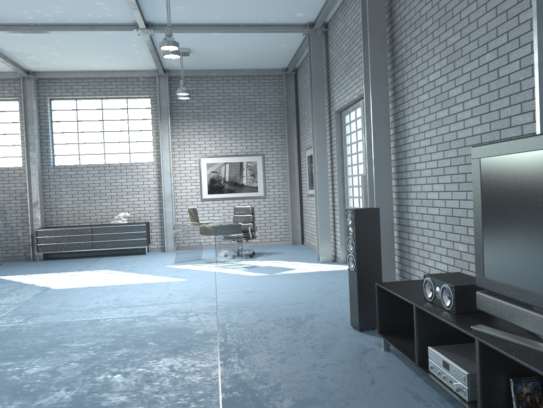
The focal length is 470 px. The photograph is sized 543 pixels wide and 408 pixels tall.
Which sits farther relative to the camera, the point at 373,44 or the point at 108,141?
the point at 108,141

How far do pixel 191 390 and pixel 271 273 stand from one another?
165 inches

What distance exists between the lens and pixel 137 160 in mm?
10703

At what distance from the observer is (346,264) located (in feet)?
25.1

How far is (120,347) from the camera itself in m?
3.88

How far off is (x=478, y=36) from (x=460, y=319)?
7.24 ft

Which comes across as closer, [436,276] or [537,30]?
[537,30]

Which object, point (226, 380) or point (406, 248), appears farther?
point (406, 248)

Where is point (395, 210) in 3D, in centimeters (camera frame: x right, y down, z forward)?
(140, 7, 531)

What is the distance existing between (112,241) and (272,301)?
5800 mm

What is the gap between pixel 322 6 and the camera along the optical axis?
7.15 metres

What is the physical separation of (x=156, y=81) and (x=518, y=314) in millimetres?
9708

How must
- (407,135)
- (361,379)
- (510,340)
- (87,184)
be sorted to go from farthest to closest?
(87,184) > (407,135) > (361,379) > (510,340)

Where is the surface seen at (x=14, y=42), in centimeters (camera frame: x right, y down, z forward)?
(-444, -279, 812)

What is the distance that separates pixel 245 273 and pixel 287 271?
634 millimetres

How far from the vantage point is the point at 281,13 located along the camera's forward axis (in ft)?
24.1

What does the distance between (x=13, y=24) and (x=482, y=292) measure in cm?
772

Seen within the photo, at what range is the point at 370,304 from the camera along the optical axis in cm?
402

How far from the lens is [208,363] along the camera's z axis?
11.2ft

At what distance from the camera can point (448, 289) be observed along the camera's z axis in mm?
2657

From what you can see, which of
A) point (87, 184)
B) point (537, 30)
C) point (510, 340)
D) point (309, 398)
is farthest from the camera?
point (87, 184)

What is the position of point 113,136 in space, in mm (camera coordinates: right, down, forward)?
(-3565, -1516, 10628)

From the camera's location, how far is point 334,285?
5.99 meters
